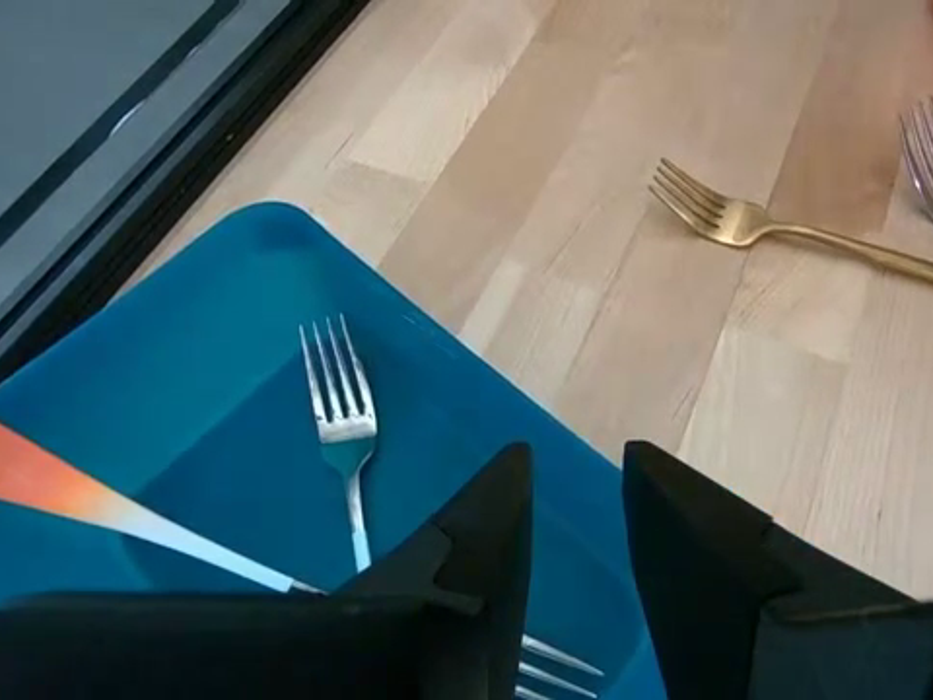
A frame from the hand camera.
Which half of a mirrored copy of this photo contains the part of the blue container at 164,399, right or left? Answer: Right
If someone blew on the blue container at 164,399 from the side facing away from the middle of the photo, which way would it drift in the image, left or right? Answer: Right
